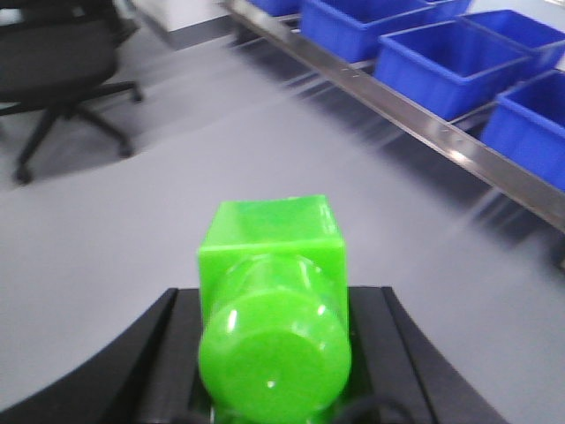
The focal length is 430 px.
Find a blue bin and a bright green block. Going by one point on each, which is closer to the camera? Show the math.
Blue bin: pixel (448, 77), depth: about 121.4 cm
Bright green block: pixel (275, 351), depth: about 8.6 cm
Comparison: 8.6 < 121.4
Answer: bright green block
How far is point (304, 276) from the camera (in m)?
0.095
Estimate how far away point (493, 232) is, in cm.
144.9
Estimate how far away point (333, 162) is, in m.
1.763
